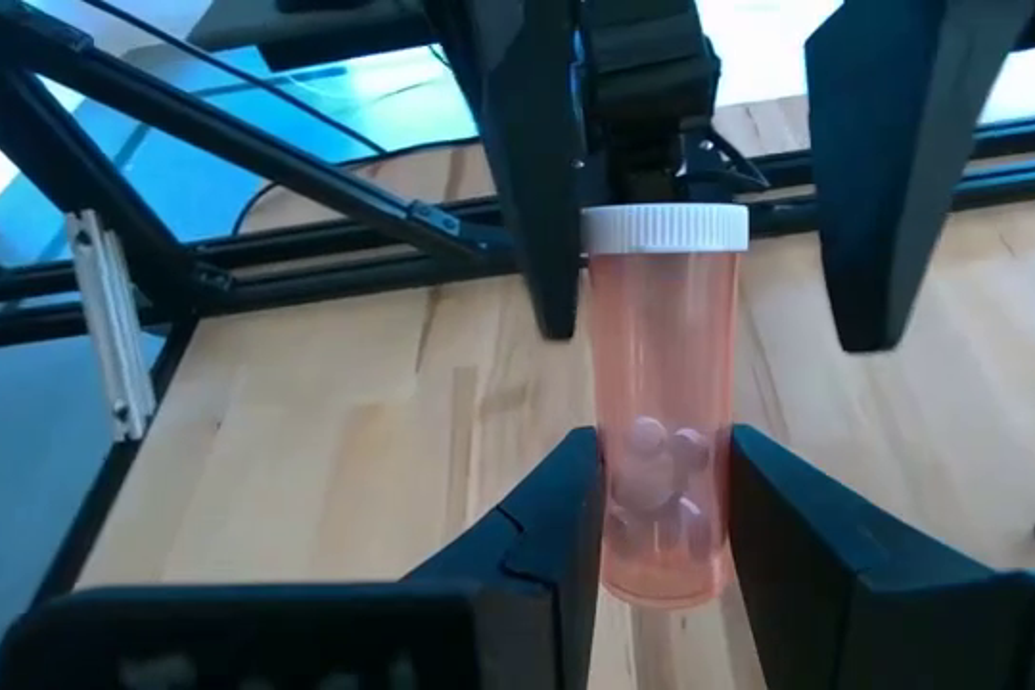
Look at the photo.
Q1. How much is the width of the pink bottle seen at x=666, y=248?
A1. Something like 23 millimeters.

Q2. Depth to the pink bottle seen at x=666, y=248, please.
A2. Roughly 98 millimeters.

